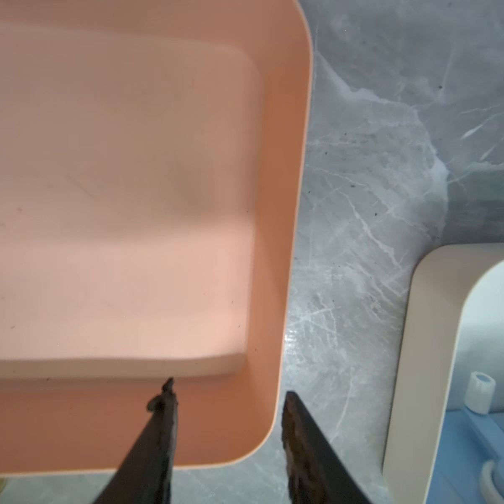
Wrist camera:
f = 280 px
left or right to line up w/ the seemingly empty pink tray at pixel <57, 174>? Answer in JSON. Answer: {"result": "left"}
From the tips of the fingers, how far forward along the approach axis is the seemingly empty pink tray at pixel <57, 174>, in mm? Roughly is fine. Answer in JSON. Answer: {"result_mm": 70}
